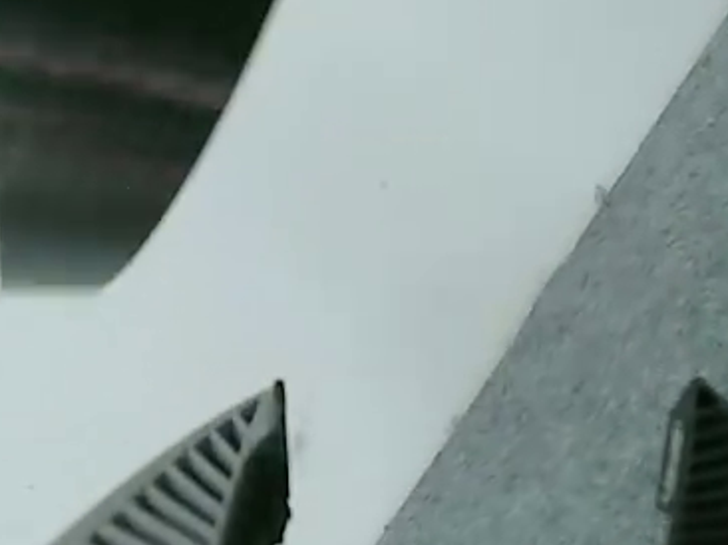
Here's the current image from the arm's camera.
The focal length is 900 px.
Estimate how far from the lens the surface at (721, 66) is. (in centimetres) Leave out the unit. 63.8
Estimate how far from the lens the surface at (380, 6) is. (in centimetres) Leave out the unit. 56.1
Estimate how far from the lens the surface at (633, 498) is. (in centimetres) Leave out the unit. 39.7
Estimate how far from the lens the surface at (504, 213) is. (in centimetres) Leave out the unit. 57.5
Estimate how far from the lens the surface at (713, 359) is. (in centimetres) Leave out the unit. 42.6
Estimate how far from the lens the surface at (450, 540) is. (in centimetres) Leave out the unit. 47.7
